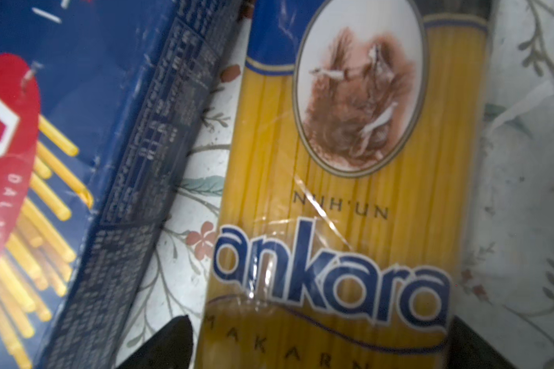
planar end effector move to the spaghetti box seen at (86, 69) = Left by 6.6 cm and up by 8.0 cm.
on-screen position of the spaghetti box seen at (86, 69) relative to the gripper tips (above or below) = Above.
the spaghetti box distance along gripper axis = 2.2 cm.
